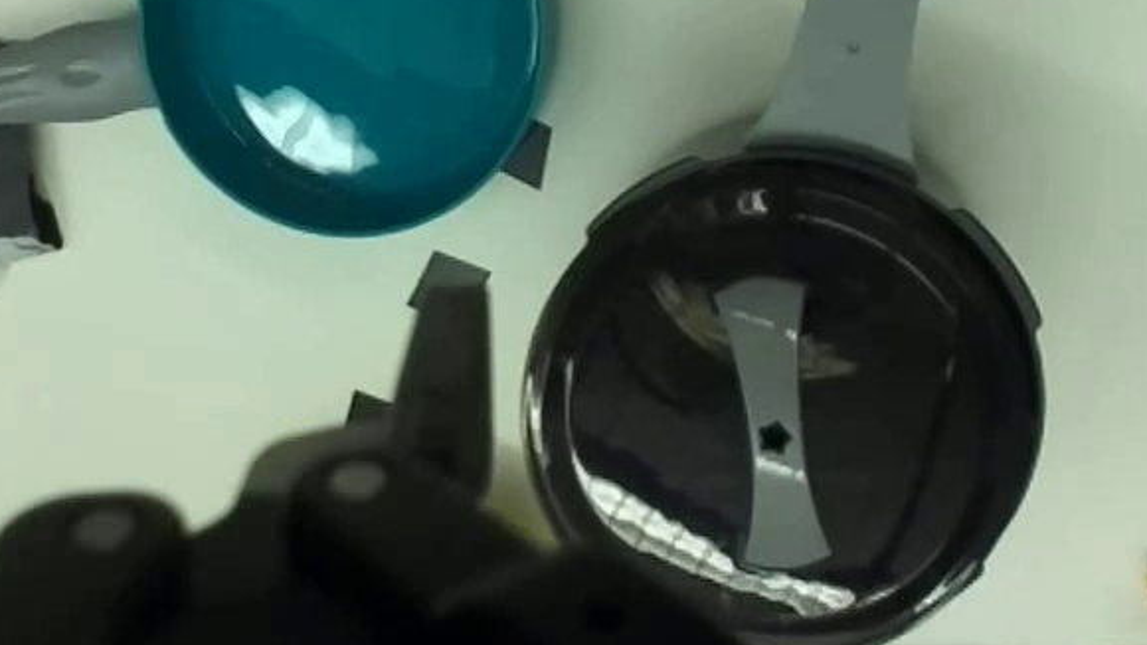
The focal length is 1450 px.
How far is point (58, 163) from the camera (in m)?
0.436
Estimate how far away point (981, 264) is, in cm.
30.4
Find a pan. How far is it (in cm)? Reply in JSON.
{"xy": [347, 22], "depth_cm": 40.8}
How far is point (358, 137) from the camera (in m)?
0.414
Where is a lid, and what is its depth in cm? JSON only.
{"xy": [776, 402], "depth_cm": 30.5}
